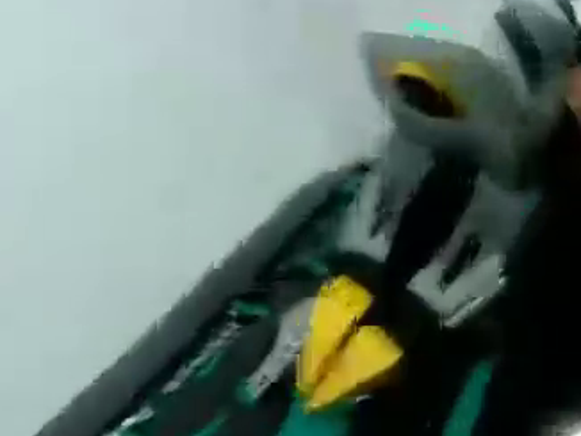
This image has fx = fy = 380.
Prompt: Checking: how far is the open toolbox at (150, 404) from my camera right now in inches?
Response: 11.0

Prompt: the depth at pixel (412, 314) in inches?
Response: 5.5

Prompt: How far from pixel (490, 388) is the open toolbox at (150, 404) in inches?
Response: 10.6

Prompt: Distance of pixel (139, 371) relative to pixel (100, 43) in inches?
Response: 24.1

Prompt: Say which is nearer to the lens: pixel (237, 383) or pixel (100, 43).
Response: pixel (237, 383)

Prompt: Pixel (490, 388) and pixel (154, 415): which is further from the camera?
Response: pixel (154, 415)

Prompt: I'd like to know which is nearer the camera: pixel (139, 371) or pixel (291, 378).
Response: pixel (291, 378)

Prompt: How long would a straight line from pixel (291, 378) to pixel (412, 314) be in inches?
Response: 4.6

